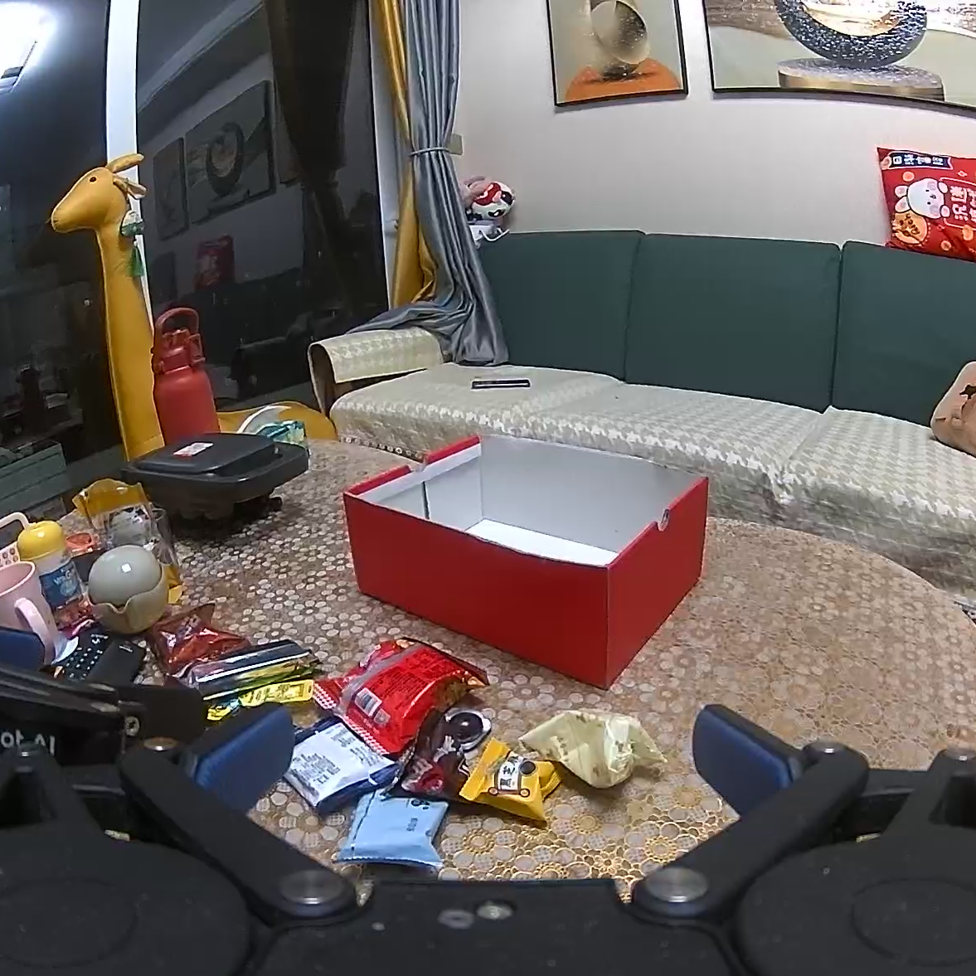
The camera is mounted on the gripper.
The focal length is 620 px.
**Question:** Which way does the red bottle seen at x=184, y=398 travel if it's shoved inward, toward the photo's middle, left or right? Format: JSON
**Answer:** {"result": "right"}

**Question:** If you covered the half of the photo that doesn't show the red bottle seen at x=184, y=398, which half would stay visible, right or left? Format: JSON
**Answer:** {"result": "left"}

